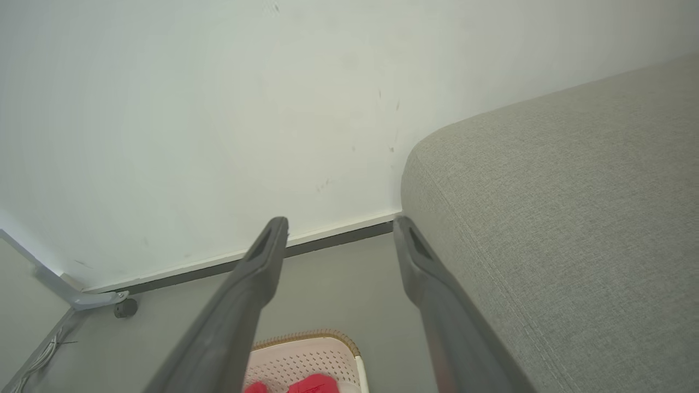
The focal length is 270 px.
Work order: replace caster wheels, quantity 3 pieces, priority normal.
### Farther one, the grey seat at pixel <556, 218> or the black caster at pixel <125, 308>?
black caster

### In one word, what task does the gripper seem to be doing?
Tidying

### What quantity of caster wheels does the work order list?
The work order lists 3 pieces.

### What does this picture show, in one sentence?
A two-fingered gripper is held above a grey floor, with a pale basket holding red items below it, a grey upholstered piece of furniture on the right and a white wall behind.

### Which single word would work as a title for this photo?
Gripper

